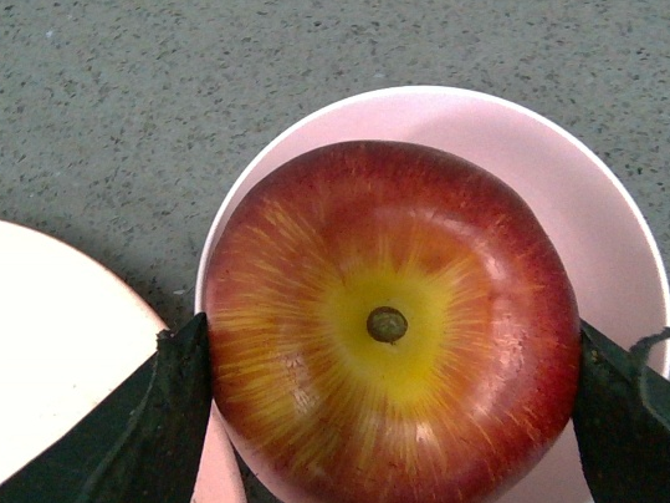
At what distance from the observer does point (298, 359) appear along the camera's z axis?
3.35 inches

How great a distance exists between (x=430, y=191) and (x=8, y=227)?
137 millimetres

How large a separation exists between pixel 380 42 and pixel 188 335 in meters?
0.164

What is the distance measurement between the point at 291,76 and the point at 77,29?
0.328 ft

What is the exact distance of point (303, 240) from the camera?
0.292 feet

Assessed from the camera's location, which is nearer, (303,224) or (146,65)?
(303,224)

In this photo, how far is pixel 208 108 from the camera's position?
19.9 centimetres

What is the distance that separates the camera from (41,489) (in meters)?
0.059

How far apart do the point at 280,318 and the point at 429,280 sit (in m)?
0.027

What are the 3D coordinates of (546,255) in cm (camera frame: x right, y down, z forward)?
(3.8, 0.1, 8.9)

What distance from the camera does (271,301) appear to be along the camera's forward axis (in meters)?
0.088

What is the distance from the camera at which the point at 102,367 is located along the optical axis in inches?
6.27

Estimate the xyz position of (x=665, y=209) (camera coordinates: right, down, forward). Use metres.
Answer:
(0.119, -0.015, 0.176)

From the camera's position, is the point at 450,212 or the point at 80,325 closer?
the point at 450,212

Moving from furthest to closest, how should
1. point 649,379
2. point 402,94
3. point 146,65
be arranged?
point 146,65
point 402,94
point 649,379

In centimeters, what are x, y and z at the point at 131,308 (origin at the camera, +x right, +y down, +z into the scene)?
(-6.1, 1.7, 14.9)

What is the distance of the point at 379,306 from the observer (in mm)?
89

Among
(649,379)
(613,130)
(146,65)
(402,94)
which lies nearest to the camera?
(649,379)

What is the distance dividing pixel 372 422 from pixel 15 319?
5.51 inches

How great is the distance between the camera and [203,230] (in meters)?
0.180

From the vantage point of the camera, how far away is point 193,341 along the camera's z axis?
85 millimetres

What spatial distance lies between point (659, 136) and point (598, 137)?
0.023m

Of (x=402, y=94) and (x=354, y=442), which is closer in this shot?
(x=354, y=442)
